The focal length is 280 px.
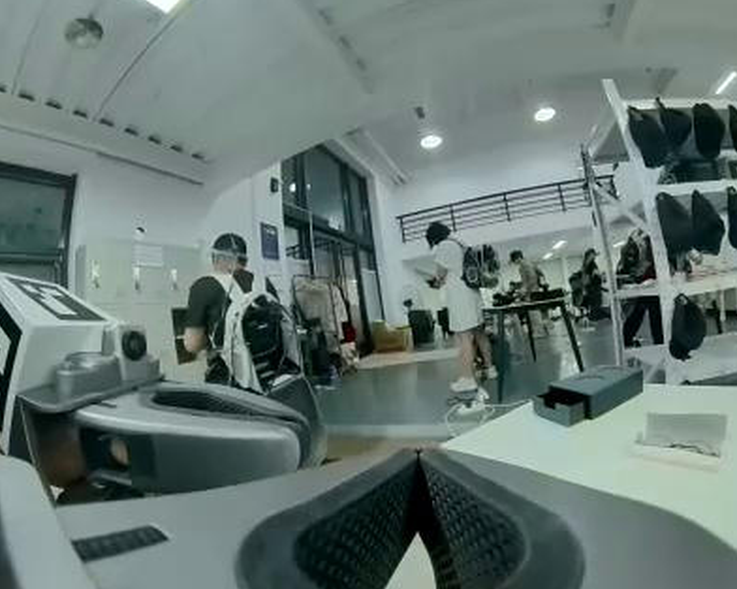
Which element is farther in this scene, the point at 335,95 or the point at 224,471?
the point at 335,95

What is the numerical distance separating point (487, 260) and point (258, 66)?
2.305 metres

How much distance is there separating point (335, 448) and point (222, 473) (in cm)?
204.2

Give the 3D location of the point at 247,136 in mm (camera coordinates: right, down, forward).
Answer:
(-1131, -1426, 2420)

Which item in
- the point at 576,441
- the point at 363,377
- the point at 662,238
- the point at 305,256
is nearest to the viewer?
the point at 576,441

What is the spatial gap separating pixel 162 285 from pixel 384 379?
2.614 m

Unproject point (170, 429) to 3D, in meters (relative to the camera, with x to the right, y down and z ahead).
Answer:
(-0.083, 0.053, 0.102)

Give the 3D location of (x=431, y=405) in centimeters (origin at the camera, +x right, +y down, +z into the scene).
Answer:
(50.9, 93.0, 224.1)

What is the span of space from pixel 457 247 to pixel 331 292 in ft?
7.257

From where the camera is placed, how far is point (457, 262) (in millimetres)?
2407

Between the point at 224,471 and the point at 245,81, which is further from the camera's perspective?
the point at 245,81

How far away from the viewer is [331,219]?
5516 mm

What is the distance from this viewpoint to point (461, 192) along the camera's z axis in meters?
6.062

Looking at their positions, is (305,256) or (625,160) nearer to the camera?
(625,160)

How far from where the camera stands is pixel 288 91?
1940 millimetres

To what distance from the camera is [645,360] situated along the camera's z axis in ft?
3.377

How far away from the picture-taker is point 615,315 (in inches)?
49.60

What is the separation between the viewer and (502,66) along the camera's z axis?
1.626 metres

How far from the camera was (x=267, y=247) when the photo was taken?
3567 millimetres

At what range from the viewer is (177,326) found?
6.776 feet

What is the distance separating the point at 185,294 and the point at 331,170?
443.8 cm

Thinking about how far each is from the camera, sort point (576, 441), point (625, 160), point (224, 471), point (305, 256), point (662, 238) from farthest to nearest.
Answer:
point (305, 256) → point (625, 160) → point (662, 238) → point (576, 441) → point (224, 471)

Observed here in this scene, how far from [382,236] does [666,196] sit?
18.414 feet
